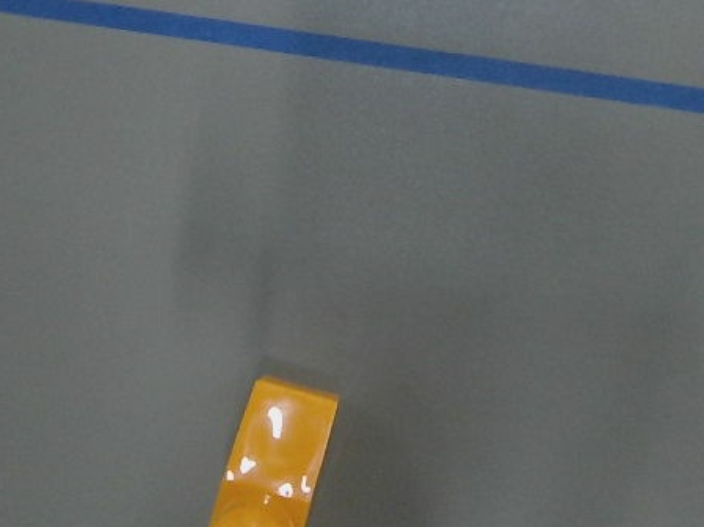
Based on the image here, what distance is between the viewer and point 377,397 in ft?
0.922

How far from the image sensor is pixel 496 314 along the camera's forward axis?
0.282m

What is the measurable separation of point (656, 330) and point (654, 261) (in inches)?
1.04

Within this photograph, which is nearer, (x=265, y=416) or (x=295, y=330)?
(x=265, y=416)

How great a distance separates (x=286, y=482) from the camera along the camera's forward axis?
0.247m

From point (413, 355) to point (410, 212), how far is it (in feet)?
0.183

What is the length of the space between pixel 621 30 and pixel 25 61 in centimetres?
24.2

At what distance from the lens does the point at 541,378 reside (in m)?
0.280

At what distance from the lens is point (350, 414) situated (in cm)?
28.1

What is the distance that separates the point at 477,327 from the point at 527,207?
0.051 meters

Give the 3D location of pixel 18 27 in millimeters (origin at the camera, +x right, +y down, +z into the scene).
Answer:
(-138, -98, 295)

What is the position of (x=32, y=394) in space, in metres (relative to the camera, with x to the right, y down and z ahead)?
(-0.125, 0.051, 0.285)

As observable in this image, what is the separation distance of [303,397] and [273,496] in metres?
0.036

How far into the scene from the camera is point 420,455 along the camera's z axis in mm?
279

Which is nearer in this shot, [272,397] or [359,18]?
[272,397]

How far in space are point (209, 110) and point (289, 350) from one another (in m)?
0.101

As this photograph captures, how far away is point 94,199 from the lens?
29.0cm

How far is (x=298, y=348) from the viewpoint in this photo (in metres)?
0.283

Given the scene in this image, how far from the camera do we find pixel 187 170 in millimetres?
289

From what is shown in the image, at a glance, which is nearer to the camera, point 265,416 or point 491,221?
point 265,416

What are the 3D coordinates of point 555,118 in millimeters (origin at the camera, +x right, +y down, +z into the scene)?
(81, -58, 286)
